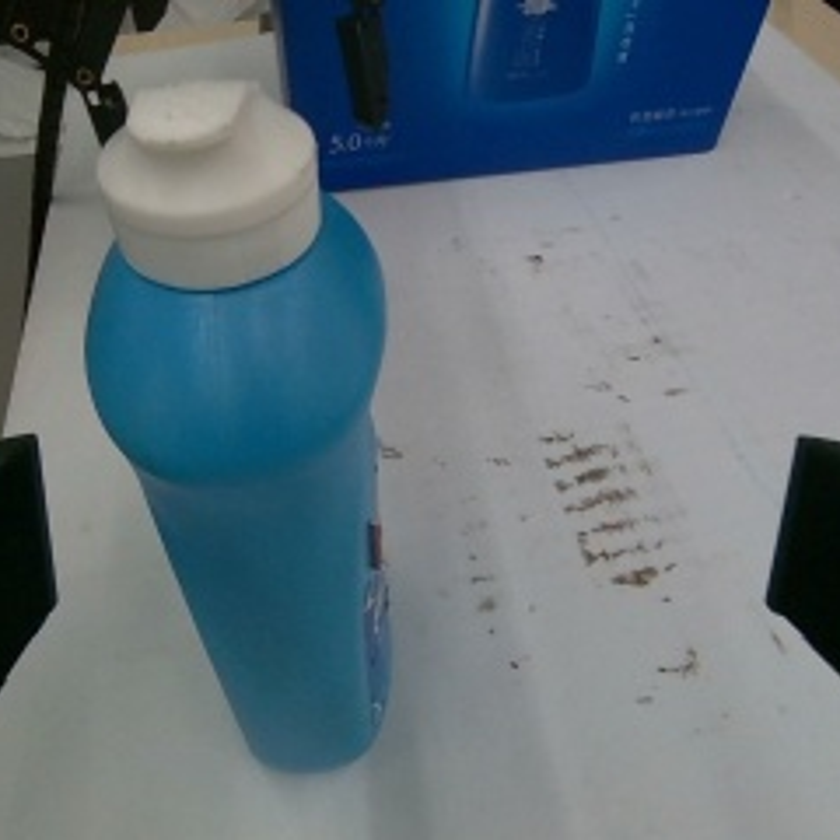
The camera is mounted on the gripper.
For a grab at the centre of this view, which way should the robot correct to get the blue bottle at (x=239, y=302), right or left? left
Would a gripper entering from the left border of the photo reach the cap at (x=208, y=176) sooner than one entering from the right border? yes
If this photo were printed and then turned round through a full circle, which side would the blue bottle at (x=239, y=302) be on, left or right? left
